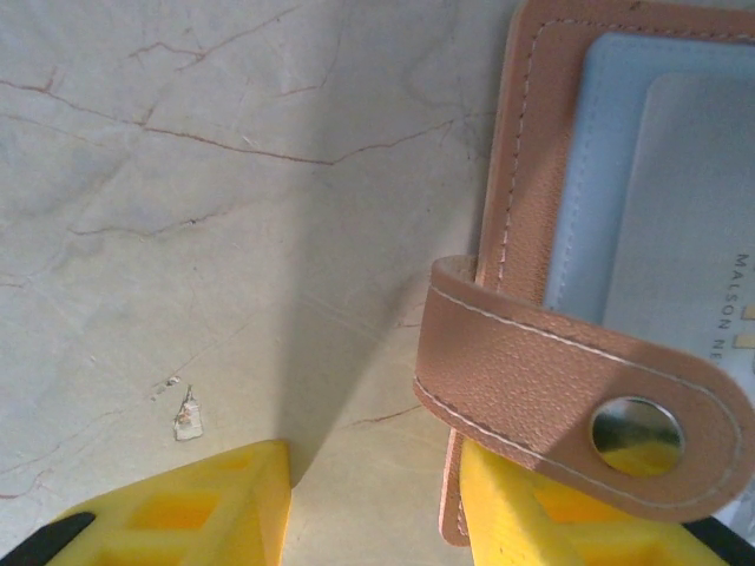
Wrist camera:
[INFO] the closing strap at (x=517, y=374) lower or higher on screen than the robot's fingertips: higher
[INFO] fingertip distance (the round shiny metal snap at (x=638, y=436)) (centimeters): 5
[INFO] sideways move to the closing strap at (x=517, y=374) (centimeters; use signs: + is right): 2
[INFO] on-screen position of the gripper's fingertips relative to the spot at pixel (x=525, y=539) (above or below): above
